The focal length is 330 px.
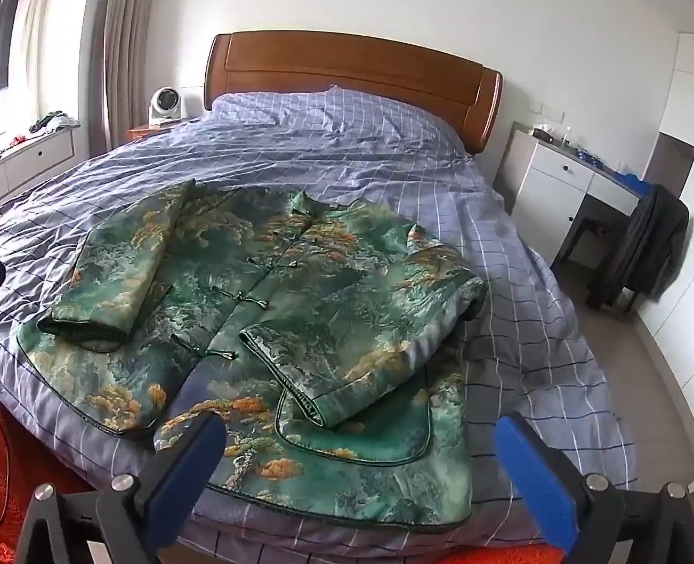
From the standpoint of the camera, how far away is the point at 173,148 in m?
0.97

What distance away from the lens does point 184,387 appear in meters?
0.27

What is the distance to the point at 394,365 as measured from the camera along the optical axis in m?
0.30

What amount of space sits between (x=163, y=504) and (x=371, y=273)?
41.0cm

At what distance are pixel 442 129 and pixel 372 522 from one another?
174.8 cm

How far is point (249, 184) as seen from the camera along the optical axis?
75.2 cm

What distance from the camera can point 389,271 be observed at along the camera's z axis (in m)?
0.45

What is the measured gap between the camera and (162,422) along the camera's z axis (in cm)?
23.7

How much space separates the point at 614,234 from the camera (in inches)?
56.72

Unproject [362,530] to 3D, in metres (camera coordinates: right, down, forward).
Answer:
(0.011, 0.208, 0.218)

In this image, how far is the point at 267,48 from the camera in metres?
1.59

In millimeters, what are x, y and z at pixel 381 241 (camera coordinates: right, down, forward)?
(59, -71, 568)

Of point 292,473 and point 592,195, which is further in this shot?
point 592,195

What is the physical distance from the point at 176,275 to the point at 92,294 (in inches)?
4.87

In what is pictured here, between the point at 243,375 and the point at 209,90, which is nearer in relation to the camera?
the point at 243,375

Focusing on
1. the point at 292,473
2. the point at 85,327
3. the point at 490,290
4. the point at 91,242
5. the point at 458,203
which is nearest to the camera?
the point at 292,473

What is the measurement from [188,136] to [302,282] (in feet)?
3.65

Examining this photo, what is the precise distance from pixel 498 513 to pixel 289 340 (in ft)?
0.87

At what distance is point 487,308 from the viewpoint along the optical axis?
1.592 ft

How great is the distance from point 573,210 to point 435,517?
1.91 metres

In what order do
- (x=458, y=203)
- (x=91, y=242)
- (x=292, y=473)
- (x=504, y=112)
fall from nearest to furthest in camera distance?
1. (x=292, y=473)
2. (x=91, y=242)
3. (x=458, y=203)
4. (x=504, y=112)

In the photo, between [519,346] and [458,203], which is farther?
[458,203]

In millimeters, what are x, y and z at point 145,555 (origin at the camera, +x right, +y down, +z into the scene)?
(-42, 53, 39)
